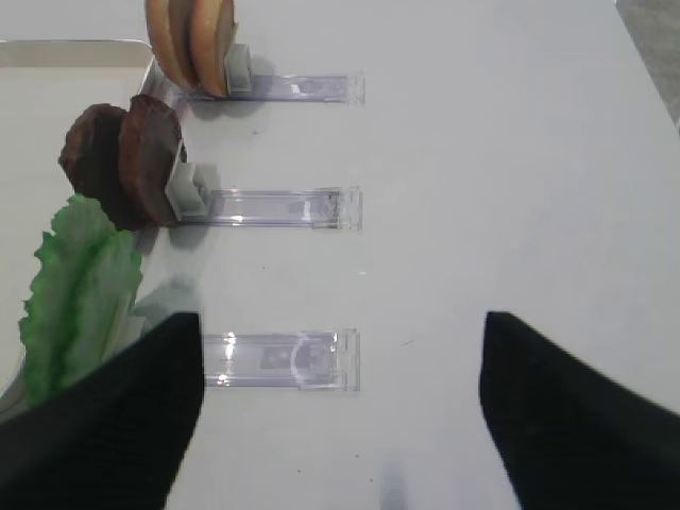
the lettuce located at (80, 287) depth from viewpoint (cm) ... 24.2
required lateral move for the lettuce located at (80, 287) ... left
